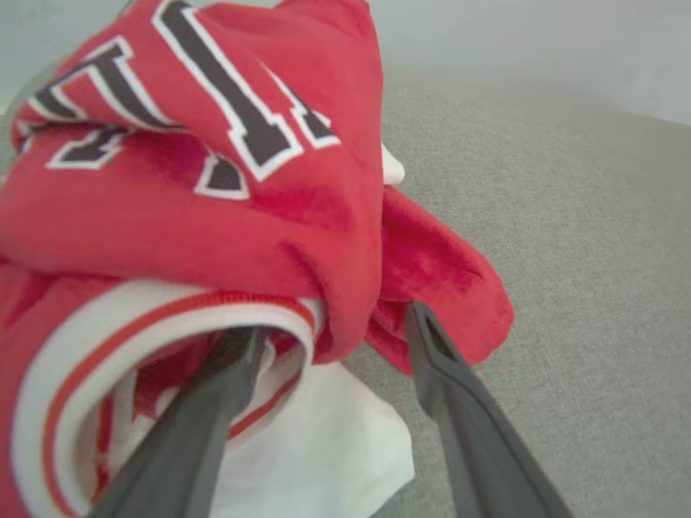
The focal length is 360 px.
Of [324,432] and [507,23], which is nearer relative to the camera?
[324,432]

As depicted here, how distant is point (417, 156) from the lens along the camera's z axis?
0.644 ft

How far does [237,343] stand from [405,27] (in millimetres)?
499

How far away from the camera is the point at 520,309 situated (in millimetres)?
160

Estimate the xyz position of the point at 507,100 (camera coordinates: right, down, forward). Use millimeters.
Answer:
(111, -108, 247)

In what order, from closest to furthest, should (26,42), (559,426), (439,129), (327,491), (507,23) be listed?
(327,491) < (559,426) < (439,129) < (26,42) < (507,23)

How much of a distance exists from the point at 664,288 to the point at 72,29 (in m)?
0.59

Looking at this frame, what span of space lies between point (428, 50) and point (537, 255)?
42.2cm

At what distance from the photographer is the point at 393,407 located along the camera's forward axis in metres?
0.13

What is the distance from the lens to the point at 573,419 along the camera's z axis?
0.14 meters

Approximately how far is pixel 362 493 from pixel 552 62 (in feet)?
2.07

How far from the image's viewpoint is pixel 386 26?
45.3cm

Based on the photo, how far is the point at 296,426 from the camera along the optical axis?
12.2 cm

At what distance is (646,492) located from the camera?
131 millimetres

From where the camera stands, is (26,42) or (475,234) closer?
(475,234)

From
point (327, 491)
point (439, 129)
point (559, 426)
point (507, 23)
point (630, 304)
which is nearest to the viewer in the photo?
point (327, 491)

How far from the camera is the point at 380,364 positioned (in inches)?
5.49

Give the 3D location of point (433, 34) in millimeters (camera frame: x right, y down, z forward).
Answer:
(114, -291, 473)

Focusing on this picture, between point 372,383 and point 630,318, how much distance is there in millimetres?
136

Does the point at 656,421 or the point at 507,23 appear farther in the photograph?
the point at 507,23

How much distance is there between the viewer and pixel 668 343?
0.17 metres

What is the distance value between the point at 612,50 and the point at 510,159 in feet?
1.62

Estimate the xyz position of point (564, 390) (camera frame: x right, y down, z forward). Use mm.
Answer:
(94, 56, 145)
